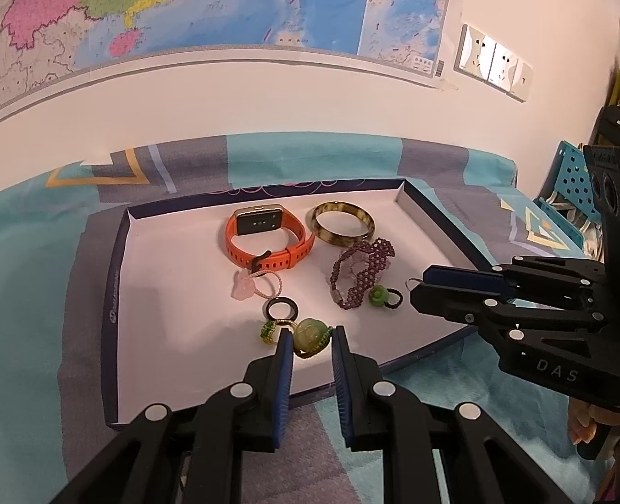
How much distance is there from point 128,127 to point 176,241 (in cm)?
16.9

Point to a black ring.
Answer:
(283,309)

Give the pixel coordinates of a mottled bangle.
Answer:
[342, 229]

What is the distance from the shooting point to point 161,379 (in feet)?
0.46

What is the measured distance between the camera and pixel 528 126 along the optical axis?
0.47m

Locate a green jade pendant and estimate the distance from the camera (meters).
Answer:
(308, 335), 0.120 meters

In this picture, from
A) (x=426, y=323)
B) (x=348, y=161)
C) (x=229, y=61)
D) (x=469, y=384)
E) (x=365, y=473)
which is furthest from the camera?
(x=348, y=161)

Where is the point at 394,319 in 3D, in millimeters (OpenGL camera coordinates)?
(62, -50, -198)

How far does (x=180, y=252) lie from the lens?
8.52 inches

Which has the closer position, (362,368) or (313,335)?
(362,368)

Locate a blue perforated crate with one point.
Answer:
(569, 184)

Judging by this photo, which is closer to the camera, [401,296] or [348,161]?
[401,296]

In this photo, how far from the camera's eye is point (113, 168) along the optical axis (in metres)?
0.26

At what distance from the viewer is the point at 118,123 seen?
24.4cm

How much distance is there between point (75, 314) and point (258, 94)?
0.29 m

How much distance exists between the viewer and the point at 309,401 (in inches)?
5.51

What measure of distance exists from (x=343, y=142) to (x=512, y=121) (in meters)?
0.43

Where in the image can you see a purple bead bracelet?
(361,274)

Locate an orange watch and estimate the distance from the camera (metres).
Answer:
(269, 239), 0.242 metres

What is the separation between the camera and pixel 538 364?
7.8 centimetres

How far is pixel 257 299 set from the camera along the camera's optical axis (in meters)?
0.19

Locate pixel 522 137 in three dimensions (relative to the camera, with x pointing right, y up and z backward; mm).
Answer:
(499, 278, -486)

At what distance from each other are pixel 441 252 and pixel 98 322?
0.31 m
